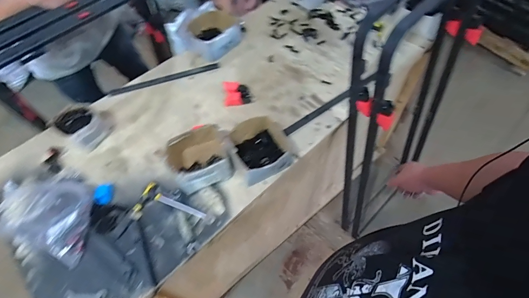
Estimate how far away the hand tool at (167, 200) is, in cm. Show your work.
Opposite edges: (132, 210), (214, 216)
Actual span parallel to the image plane ~ 20.9 cm
Span in pixels = sqrt((214 - 132)**2 + (216 - 210)**2) = 82 px
Focal length ~ 310 px
Distance from the camera = focal length * actual span / span in pixels = 310 * 20.9 / 82 = 79.0 cm
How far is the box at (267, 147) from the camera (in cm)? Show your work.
Opposite edges: (245, 120), (276, 174)
Actual span parallel to the image plane ~ 17.1 cm
Span in pixels = sqrt((276 - 245)**2 + (174 - 120)**2) = 62 px
Distance from the camera = focal length * actual span / span in pixels = 310 * 17.1 / 62 = 85.5 cm
